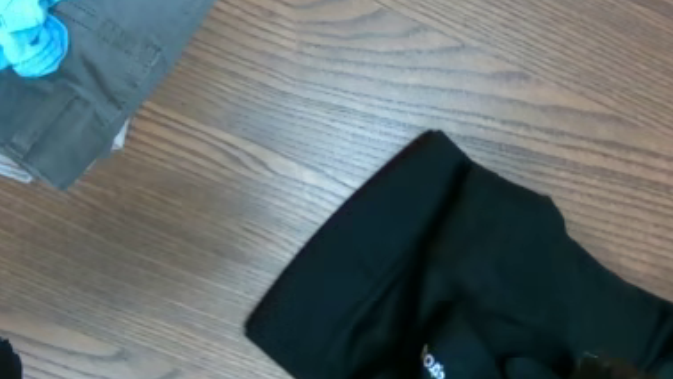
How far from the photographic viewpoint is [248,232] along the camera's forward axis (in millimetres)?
396

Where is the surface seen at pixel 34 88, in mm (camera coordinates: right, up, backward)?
(-163, 55, -299)

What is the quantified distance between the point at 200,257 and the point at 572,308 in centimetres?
27.1

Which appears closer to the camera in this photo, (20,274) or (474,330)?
(20,274)

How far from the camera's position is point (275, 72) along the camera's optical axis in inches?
15.38

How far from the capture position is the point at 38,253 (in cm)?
37.1

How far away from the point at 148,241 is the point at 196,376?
0.10m

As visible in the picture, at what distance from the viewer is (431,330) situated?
0.41 m

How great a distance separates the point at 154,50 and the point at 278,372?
233 mm

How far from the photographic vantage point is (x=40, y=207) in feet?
1.21

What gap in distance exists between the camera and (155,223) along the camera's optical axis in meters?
0.38

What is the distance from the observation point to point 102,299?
0.38 metres

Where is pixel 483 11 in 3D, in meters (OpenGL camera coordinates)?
(0.104, 0.127, -0.416)

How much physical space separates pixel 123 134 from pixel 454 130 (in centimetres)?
22.9

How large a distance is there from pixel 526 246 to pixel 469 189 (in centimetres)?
6.0

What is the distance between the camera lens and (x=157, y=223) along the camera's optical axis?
15.11 inches

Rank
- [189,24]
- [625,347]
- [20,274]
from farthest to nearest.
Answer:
1. [625,347]
2. [20,274]
3. [189,24]

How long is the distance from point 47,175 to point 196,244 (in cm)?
12.3

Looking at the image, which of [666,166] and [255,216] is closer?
[255,216]

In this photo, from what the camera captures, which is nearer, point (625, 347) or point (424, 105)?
point (424, 105)

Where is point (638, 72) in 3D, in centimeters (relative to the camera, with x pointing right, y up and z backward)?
(22.4, 8.8, -44.2)

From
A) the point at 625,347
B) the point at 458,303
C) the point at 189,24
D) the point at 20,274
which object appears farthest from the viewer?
the point at 625,347

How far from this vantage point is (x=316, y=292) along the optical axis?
1.334 ft
